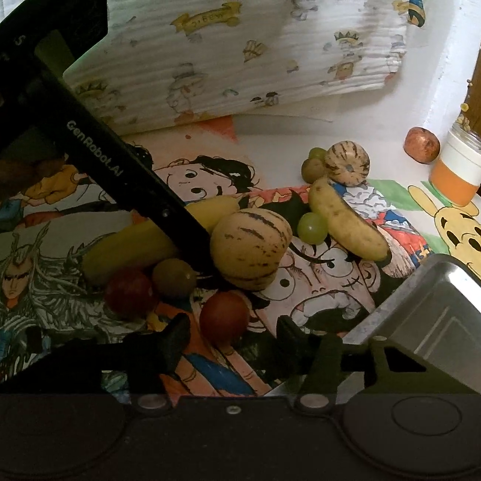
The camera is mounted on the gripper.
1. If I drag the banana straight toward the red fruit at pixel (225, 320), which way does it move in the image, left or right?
Right
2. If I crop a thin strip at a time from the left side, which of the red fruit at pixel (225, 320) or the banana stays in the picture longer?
The red fruit
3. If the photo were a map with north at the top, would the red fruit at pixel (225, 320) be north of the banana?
No
